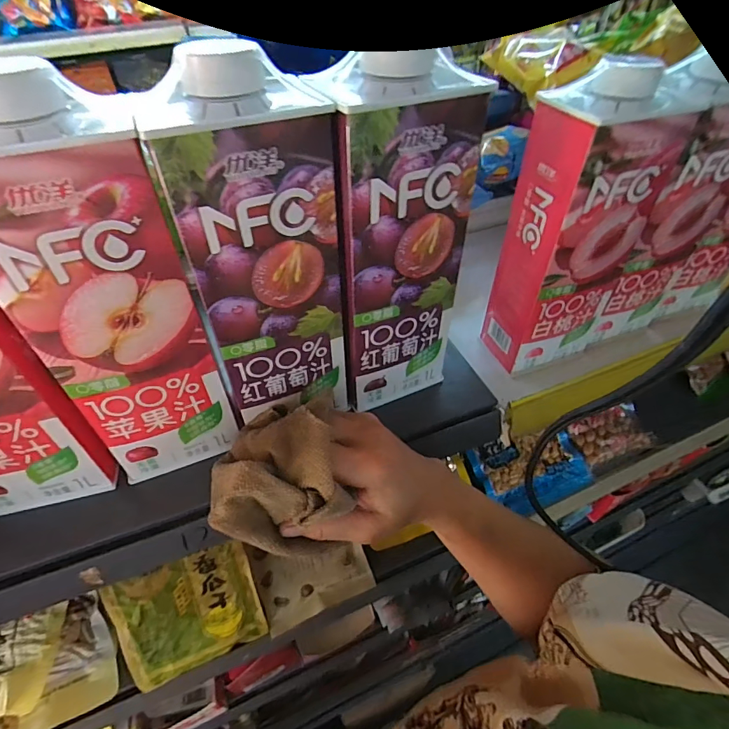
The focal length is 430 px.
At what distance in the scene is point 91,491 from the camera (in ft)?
1.060

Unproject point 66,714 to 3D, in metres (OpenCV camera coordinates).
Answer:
(-0.301, 0.354, 0.435)

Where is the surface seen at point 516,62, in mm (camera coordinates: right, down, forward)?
(207, -412, 587)

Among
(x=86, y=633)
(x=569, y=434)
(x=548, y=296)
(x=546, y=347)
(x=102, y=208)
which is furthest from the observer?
(x=569, y=434)

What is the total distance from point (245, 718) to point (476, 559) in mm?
727

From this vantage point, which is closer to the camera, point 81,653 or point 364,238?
point 364,238

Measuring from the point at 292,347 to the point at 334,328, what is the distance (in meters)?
0.033

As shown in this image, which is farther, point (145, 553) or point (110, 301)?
point (145, 553)

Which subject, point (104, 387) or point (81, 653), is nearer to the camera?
point (104, 387)

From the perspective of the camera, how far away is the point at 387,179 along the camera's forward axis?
0.785 feet

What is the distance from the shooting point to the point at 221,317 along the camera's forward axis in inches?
10.27

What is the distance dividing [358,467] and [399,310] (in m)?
0.116

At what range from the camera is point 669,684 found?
0.677ft

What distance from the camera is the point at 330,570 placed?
1.705 feet

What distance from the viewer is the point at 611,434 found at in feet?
2.095

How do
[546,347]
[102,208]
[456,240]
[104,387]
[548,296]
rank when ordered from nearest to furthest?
[102,208] → [104,387] → [456,240] → [548,296] → [546,347]

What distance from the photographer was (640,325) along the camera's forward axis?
47.2 cm

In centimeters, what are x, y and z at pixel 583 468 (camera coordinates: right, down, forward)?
(31.3, 14.9, 61.6)

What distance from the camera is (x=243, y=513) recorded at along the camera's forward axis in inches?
10.01

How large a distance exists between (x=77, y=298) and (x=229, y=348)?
0.087 metres

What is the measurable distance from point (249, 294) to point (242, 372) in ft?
0.207

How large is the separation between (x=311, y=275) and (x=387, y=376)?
0.401 ft

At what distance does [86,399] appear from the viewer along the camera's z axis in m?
0.268
